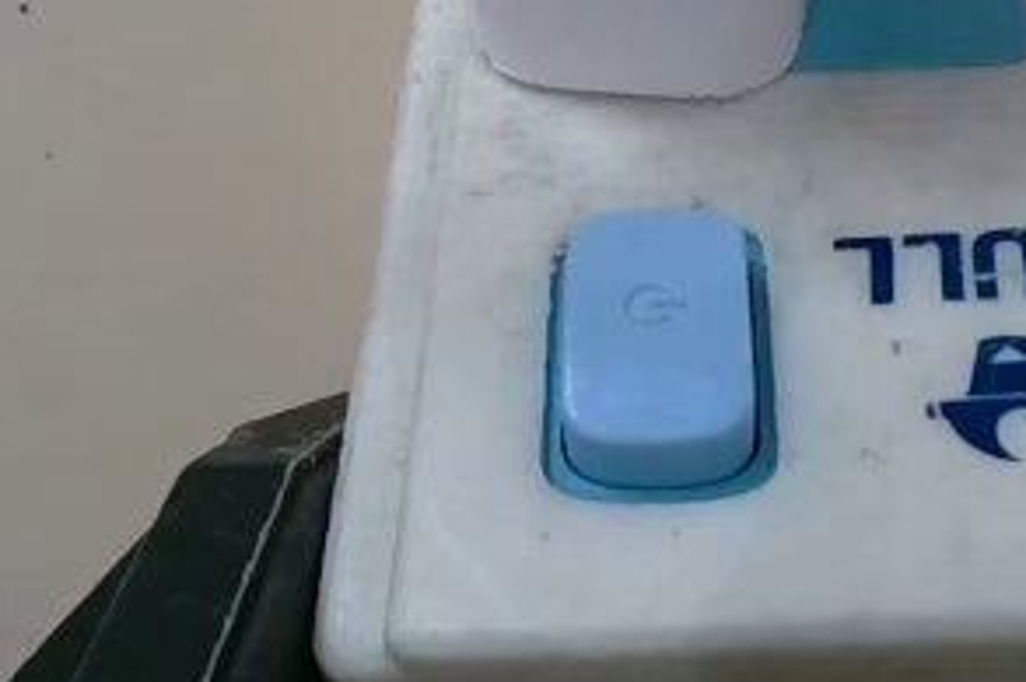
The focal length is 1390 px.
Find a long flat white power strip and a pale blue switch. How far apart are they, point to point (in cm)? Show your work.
Long flat white power strip: pixel (999, 379), depth ≈ 7.8 cm
Pale blue switch: pixel (646, 351), depth ≈ 7.5 cm
Offset across the image ≈ 2.0 cm
Depth offset = 7.8 - 7.5 = 0.3 cm
Distance = √(offset across the image² + depth offset²) = √(2.0² + 0.3²) = 2.0 cm
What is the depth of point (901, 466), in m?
0.074
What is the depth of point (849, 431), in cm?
7.6
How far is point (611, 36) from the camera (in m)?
0.090
